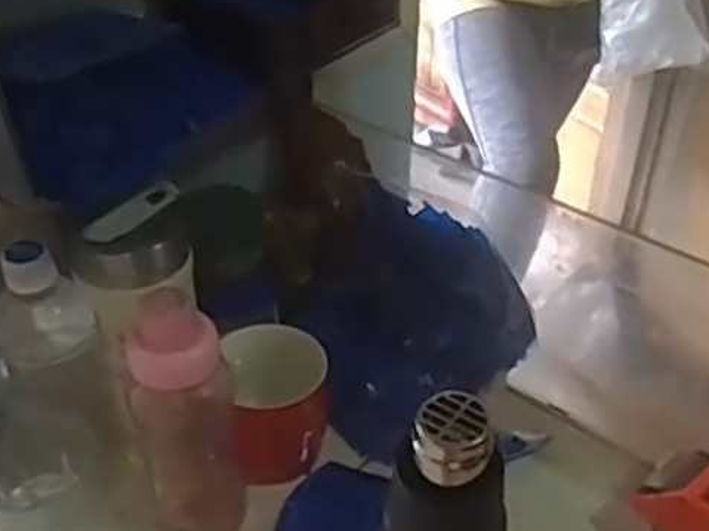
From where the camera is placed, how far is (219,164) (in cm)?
80.4

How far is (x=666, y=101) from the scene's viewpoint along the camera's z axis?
6.097 ft

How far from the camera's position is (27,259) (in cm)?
59.2

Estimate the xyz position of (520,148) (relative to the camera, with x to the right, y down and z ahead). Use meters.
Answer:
(0.269, -0.188, 1.546)

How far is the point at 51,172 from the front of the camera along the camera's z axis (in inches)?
19.43

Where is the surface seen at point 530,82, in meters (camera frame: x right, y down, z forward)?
(0.292, -0.303, 1.591)

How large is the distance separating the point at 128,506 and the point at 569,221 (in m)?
1.986

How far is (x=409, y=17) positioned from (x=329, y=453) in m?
0.424

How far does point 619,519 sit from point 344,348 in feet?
0.860

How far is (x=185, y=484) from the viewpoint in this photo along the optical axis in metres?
0.628

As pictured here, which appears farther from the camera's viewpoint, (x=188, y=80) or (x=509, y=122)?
(x=509, y=122)

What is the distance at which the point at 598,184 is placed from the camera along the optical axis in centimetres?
206.4

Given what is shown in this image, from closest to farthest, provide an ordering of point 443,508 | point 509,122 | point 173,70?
point 443,508
point 173,70
point 509,122

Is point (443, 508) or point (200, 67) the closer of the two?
point (443, 508)

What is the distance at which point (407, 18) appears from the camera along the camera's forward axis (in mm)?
898

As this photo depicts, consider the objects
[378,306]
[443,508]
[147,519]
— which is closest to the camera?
[443,508]

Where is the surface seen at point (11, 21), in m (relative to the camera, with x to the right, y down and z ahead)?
(-0.211, -0.149, 0.591)

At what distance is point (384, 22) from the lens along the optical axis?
2.248ft

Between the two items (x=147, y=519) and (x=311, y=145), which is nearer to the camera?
(x=147, y=519)

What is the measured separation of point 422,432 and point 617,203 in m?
1.692

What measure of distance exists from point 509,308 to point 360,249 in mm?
143

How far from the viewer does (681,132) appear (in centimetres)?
185.8

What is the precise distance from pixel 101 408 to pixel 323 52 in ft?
0.951
